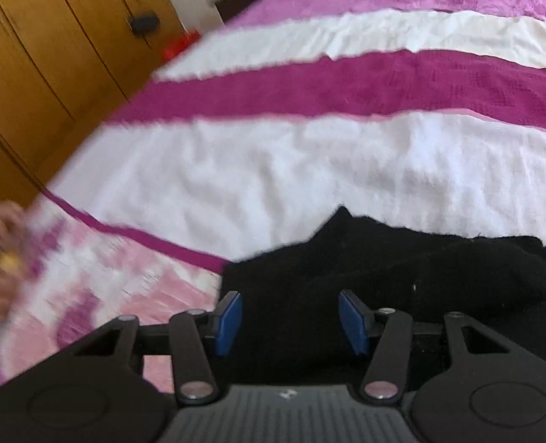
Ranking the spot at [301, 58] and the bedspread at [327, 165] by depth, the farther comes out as the spot at [301, 58].
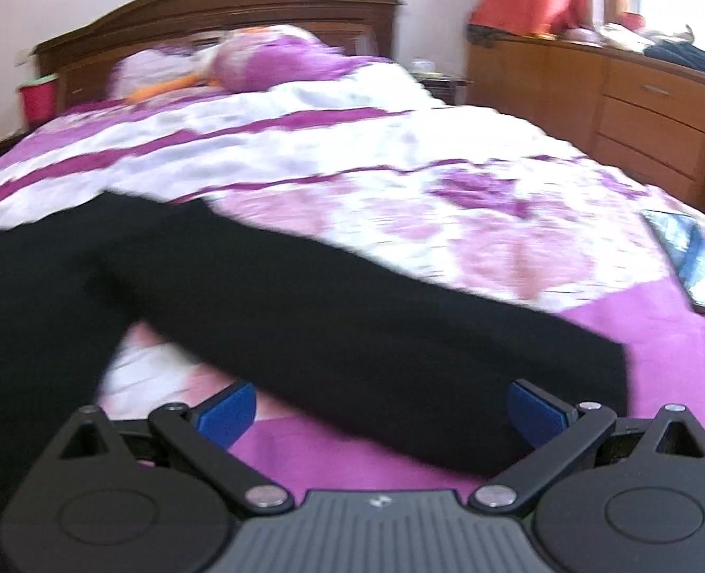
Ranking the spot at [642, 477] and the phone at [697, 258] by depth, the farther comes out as the phone at [697, 258].
